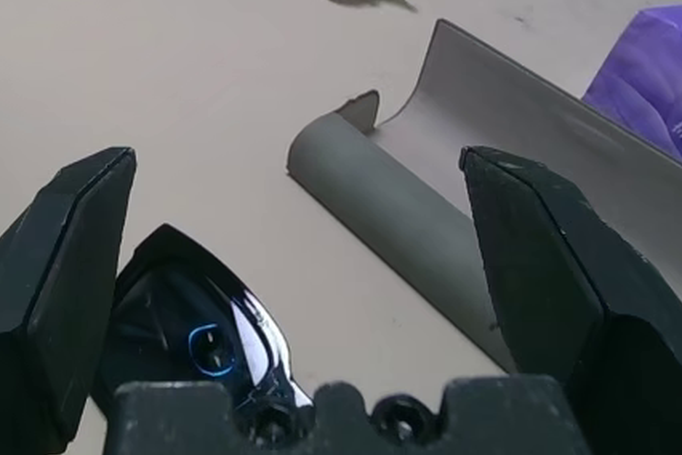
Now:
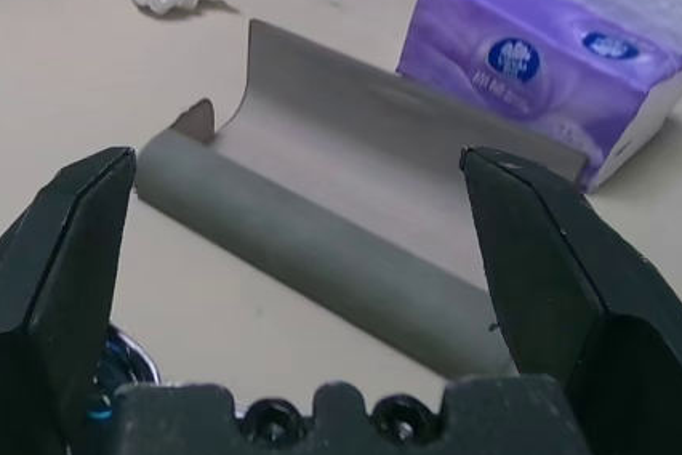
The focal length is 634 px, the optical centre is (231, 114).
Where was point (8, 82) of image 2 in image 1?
[182, 37]
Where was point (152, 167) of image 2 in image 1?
[311, 149]
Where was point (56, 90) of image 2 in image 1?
[226, 54]
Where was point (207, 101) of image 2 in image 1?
[375, 93]
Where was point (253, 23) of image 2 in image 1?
[441, 23]
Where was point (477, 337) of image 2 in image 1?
hidden
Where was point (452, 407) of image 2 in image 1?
on the gripper
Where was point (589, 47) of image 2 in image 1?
out of view
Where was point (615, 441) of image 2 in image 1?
on the gripper
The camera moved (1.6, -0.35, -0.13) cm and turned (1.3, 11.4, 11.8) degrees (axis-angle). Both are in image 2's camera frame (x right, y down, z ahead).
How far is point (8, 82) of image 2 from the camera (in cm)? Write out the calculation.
Same point in image 1: (182, 37)
Lens distortion: small
Without the rotation = (182, 37) rotated by (-1.3, -11.4, -11.8) degrees = (38, 74)
Parallax in x = 38 - 8 = 30 px
Pixels from centre = 38 - 231 = -193 px
Depth = (focal length * move right - pixels from centre * move ahead) / parallax = (634 * 1.6 - (-193) * (-0.13)) / 30 = (1014.4 - 25.09) / 30 = 989.31 / 30 = 33.0 cm
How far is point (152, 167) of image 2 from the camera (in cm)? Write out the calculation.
Same point in image 1: (311, 149)
Lens distortion: small
Without the rotation = (311, 149) rotated by (-1.3, -11.4, -11.8) degrees = (192, 159)
Parallax in x = 192 - 152 = 40 px
Pixels from centre = 192 - 231 = -39 px
Depth = (focal length * move right - pixels from centre * move ahead) / parallax = (634 * 1.6 - (-39) * (-0.13)) / 40 = (1014.4 - 5.07) / 40 = 1009.33 / 40 = 25.2 cm
